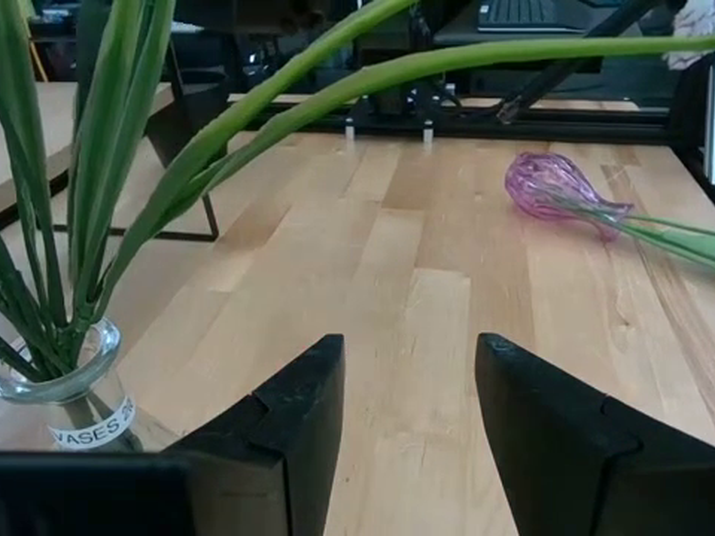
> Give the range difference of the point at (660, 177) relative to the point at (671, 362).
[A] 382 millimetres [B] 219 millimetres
B
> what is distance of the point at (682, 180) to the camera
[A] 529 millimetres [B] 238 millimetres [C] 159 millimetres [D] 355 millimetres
A
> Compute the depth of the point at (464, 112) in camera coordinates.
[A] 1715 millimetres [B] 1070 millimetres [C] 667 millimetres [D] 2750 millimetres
C
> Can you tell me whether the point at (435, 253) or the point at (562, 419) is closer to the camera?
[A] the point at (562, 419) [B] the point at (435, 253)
A
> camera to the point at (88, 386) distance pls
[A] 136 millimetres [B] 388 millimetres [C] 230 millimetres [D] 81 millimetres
A
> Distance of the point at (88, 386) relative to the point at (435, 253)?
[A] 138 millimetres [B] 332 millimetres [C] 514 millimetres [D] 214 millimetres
B
